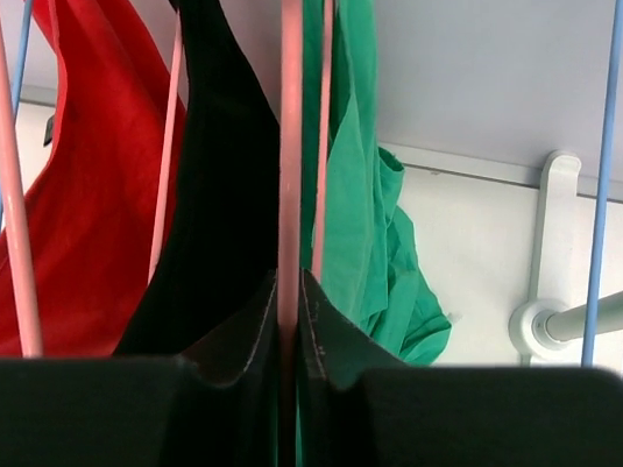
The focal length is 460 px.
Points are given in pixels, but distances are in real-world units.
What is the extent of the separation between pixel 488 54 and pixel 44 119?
0.514 metres

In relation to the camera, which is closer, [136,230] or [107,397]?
[107,397]

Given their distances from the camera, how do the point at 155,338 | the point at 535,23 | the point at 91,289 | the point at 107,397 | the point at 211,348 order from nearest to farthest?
the point at 107,397, the point at 211,348, the point at 155,338, the point at 91,289, the point at 535,23

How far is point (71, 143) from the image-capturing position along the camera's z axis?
257 millimetres

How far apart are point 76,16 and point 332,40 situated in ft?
0.513

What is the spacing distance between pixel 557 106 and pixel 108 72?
0.375m

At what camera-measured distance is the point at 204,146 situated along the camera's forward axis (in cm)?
22.6

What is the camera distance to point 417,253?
48.4 cm

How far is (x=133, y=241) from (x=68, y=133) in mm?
82

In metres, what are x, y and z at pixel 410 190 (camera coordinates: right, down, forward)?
(0.109, -0.048, 0.507)

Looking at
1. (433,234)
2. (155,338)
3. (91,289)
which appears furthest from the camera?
(433,234)

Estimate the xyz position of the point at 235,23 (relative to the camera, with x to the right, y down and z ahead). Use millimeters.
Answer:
(-66, -183, 390)

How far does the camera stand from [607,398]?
0.033m

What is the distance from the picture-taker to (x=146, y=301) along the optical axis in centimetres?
16.9

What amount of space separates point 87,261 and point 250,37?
255 mm

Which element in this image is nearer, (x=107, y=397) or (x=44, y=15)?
(x=107, y=397)

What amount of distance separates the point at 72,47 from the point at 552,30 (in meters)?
0.329

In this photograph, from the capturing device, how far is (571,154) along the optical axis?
1.570ft

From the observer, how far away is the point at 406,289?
44.6 cm

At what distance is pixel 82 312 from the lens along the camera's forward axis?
0.236 metres

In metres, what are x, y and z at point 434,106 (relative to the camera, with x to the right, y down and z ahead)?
(0.121, -0.125, 0.449)

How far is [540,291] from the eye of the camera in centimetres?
45.0

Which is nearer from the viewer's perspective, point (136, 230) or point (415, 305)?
point (136, 230)
